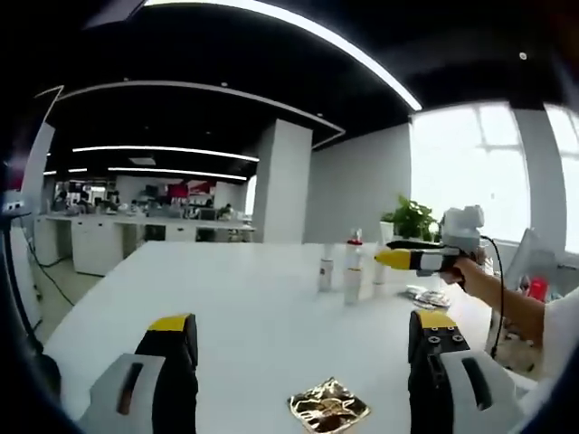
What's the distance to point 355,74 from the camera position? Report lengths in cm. Its depth is about 181 centimeters.
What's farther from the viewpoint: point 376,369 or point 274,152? Point 274,152 is further away.
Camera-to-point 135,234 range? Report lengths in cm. Roughly 218 centimeters from the viewpoint.
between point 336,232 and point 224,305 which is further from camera Point 336,232 is farther.
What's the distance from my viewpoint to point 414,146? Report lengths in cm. I'd estimate 217 centimeters.
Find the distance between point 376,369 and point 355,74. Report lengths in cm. The distance is about 279 centimeters.
